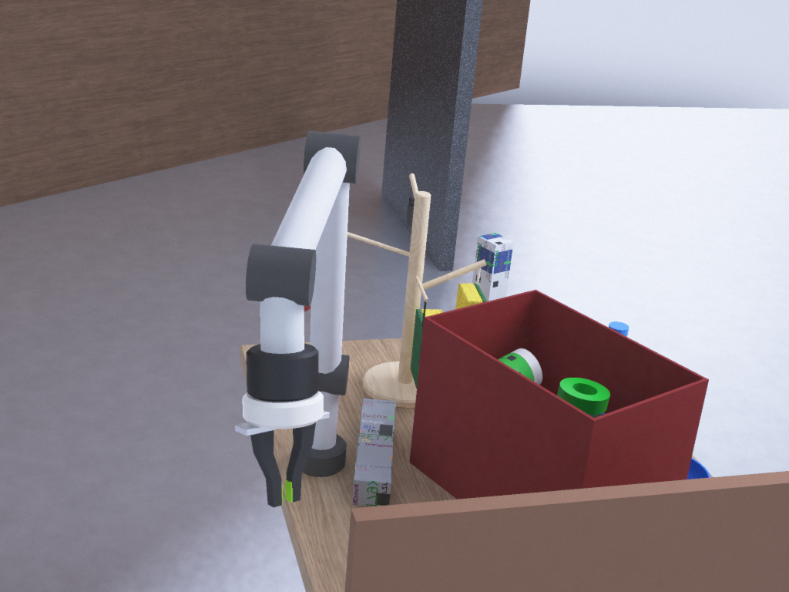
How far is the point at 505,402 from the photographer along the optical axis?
4.255 feet

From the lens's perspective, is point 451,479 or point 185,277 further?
point 185,277

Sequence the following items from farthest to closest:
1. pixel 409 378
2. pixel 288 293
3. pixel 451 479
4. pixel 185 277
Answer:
pixel 185 277 > pixel 409 378 > pixel 451 479 > pixel 288 293

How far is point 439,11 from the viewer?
3.731 m

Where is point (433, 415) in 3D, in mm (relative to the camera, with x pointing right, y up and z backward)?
(51, -157, -1419)

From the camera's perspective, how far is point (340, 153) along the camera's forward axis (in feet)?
3.877

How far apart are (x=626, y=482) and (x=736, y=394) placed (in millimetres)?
2018

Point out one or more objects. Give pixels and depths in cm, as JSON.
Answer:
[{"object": "box", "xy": [374, 453], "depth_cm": 142.6}]

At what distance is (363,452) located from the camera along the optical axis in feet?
4.676

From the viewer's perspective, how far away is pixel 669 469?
132.0 centimetres

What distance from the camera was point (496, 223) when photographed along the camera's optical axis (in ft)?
14.278

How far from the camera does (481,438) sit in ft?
4.416

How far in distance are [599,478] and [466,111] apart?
8.276ft

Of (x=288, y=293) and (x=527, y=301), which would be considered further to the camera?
(x=527, y=301)

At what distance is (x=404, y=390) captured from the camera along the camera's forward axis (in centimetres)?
164.2

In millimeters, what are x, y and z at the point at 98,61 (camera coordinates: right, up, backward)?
(-1152, 913, -4210)

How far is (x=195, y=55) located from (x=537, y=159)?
171.8 centimetres

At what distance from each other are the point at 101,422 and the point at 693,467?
1690 mm
